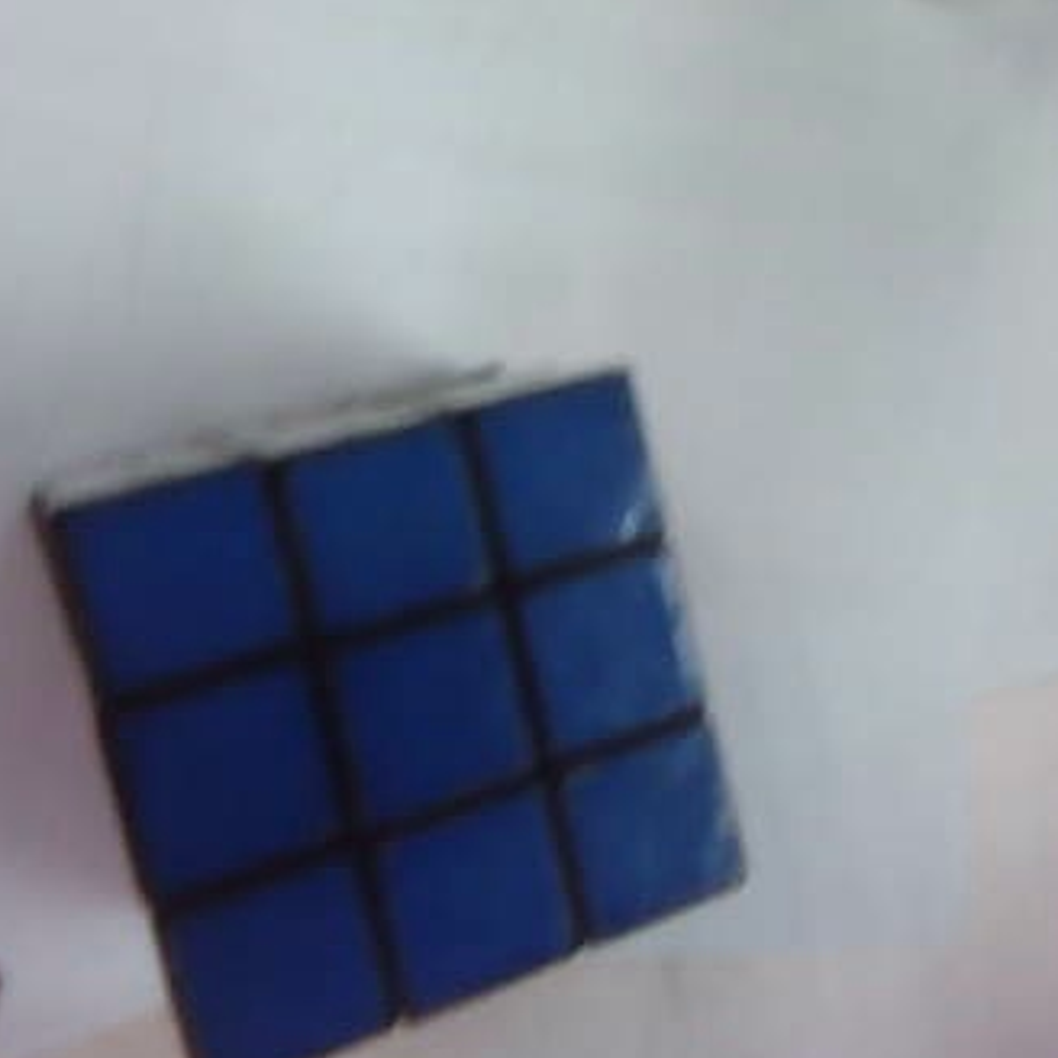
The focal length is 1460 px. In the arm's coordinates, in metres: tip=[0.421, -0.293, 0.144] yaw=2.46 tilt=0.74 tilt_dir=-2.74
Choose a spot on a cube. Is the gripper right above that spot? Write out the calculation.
Cube: pixel (388, 646)
Spot straight below the gripper: (366, 790)
Gap right in the picture ≈ 0.002 m
Gap up in the picture ≈ 0.013 m
Picture right, in the arm's axes = (cos(yaw), sin(yaw)) = (cos(2.46), sin(2.46)) = (-0.777, 0.630)
Picture up, in the arm's axes = (-sin(yaw), cos(yaw)) = (-0.630, -0.777)
Move = gap right × picture right + gap up × picture up = 0.002 × (-0.777, 0.630) + 0.013 × (-0.630, -0.777) = (-0.010, -0.009) m
Target = tip + move = (0.421, -0.293) + (-0.010, -0.009) = (0.411, -0.302) m
Length of the move = √((-0.010)² + (-0.009)²) = 0.013 m
Lined up (within 0.02 m)? 0.013 < 0.02, so yes
